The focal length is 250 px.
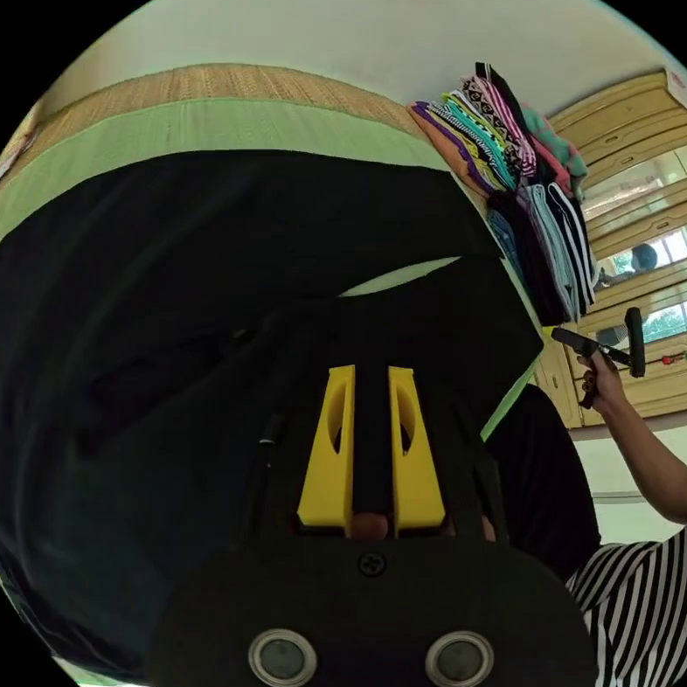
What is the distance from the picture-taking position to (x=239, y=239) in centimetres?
25.2

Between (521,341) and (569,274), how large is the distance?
12.48 inches

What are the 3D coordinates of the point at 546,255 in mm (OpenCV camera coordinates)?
(584, -285, 547)

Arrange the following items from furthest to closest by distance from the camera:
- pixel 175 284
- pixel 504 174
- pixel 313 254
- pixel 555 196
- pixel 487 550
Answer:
pixel 504 174 → pixel 555 196 → pixel 313 254 → pixel 175 284 → pixel 487 550

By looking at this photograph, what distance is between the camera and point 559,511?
25.6 centimetres

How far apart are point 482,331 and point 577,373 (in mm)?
1523

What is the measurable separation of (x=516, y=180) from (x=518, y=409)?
829mm

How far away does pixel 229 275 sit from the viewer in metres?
0.234

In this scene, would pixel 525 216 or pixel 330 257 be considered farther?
pixel 525 216

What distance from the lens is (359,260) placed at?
0.327 meters

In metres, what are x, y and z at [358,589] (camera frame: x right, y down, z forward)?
(0.002, 0.052, 0.035)

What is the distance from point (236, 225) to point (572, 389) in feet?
6.601

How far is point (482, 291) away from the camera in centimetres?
46.3

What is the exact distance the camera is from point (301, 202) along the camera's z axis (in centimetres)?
31.3

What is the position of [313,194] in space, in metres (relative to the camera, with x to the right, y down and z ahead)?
(-0.048, -0.217, 0.327)

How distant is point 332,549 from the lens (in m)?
0.044

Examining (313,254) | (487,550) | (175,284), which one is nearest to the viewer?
(487,550)

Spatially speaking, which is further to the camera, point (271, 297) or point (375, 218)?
point (375, 218)

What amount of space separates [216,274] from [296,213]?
0.140m

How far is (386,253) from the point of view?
1.175 ft

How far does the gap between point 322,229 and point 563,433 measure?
0.594 m

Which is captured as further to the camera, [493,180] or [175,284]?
[493,180]

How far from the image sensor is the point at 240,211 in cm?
26.4
